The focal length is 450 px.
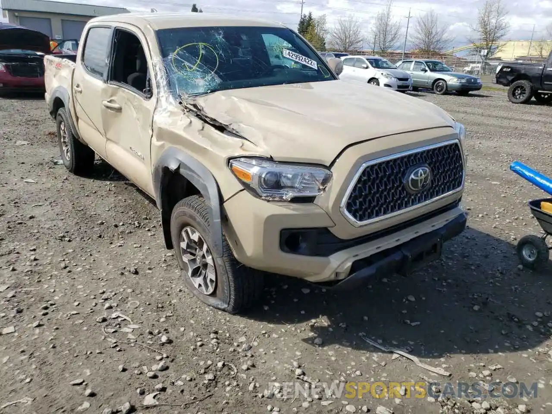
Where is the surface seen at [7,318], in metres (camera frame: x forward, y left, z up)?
(3.12, 1.85, -0.76)

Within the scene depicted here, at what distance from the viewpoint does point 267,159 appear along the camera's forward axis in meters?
2.56

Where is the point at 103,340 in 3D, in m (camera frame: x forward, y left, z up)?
(2.92, 1.11, -0.86)

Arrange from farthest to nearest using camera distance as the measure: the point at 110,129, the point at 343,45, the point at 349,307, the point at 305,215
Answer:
the point at 343,45 > the point at 110,129 > the point at 349,307 > the point at 305,215

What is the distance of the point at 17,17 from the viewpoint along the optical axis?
4531cm

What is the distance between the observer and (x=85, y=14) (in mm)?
46750

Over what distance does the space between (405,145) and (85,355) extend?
92.2 inches

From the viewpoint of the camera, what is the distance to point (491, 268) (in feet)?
12.8

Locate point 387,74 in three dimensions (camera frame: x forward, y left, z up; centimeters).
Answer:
(1759, -433, 514)

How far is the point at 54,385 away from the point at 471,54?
4803cm

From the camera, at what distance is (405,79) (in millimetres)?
18141

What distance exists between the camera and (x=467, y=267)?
3936mm

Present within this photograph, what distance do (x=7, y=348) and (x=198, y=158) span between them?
1680mm

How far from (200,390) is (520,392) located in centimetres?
181

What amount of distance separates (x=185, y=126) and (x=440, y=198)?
1.79 metres

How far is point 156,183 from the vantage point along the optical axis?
132 inches

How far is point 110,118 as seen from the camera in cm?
423

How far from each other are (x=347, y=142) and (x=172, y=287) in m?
1.84

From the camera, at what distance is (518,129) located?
10461 millimetres

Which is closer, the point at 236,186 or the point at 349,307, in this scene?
the point at 236,186

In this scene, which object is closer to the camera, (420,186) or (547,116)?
(420,186)

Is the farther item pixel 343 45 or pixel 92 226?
pixel 343 45

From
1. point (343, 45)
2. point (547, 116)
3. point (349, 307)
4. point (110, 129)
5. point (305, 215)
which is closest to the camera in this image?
point (305, 215)
